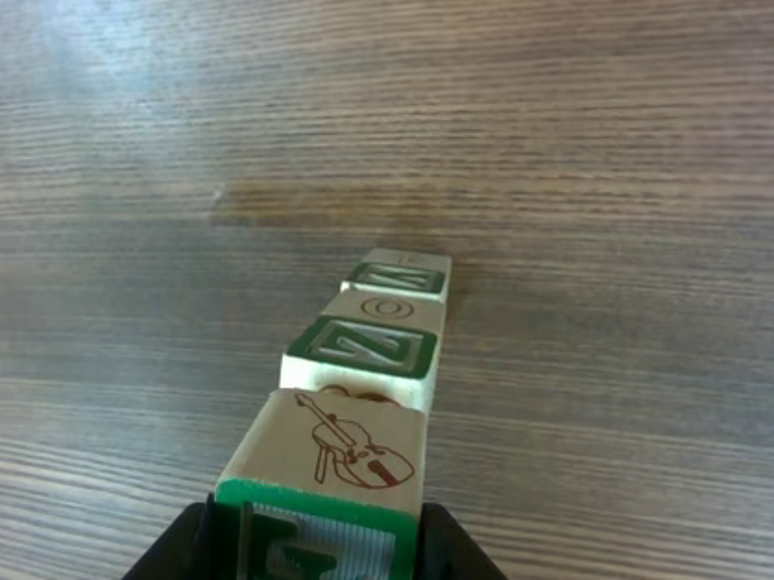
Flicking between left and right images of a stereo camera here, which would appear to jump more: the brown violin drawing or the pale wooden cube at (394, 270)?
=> The brown violin drawing.
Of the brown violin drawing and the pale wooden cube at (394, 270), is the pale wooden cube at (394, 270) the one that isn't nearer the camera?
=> Yes.
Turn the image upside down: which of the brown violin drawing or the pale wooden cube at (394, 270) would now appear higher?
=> The brown violin drawing.
